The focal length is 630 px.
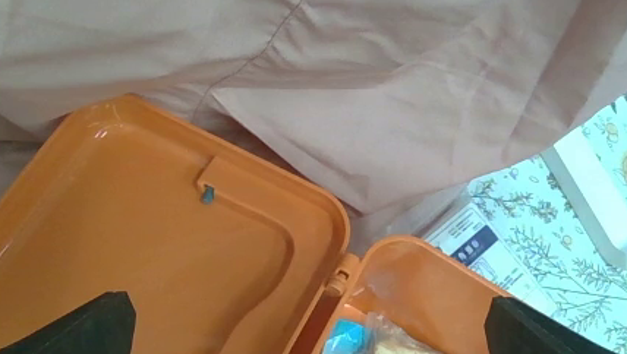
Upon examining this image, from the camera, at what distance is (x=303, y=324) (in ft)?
0.934

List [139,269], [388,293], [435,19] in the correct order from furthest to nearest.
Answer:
1. [388,293]
2. [139,269]
3. [435,19]

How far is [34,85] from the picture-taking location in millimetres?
253

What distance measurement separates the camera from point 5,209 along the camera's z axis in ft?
0.993

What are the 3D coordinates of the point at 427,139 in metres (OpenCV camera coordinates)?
(0.064, -0.020, 0.357)

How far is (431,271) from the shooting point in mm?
322

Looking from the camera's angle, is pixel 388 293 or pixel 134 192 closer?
pixel 134 192

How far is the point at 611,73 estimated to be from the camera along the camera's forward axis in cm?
30.2

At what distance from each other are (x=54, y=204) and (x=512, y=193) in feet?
1.048

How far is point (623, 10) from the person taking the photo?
26.7cm

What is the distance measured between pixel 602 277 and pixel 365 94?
0.847ft

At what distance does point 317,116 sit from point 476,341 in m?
0.163

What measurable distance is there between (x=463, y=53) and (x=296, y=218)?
0.384ft

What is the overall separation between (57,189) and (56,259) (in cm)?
3.7

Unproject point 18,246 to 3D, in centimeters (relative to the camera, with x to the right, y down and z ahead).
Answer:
(-14.4, 3.4, 30.5)

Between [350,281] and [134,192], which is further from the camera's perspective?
[134,192]

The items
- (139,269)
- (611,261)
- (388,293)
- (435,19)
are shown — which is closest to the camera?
(435,19)

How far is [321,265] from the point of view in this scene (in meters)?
0.303

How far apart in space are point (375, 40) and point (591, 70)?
11.2 centimetres

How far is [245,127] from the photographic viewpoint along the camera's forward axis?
1.116ft

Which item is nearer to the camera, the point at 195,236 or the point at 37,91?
the point at 37,91

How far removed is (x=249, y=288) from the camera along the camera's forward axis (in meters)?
0.304

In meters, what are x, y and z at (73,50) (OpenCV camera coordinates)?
(-0.091, -0.048, 0.244)
